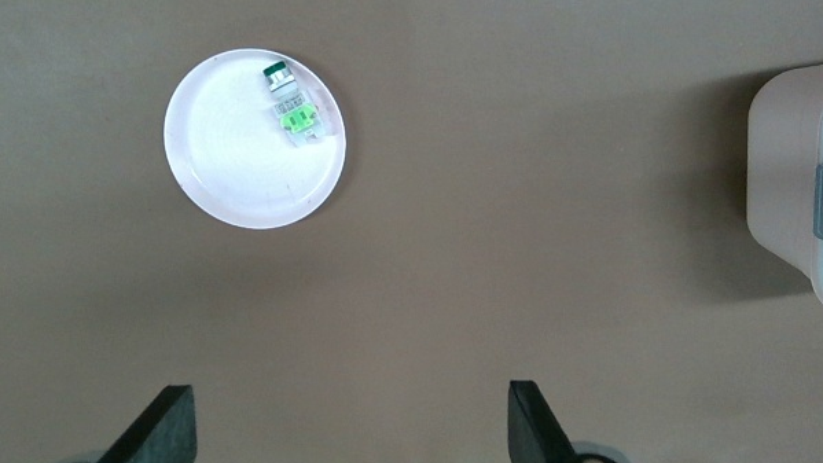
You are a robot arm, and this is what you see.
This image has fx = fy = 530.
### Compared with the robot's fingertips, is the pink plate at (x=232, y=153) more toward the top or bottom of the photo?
top

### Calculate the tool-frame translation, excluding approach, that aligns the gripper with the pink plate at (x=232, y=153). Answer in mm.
left 154, then up 69

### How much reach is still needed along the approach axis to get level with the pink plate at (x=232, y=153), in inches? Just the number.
15.8

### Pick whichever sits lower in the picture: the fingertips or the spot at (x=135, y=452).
the spot at (x=135, y=452)

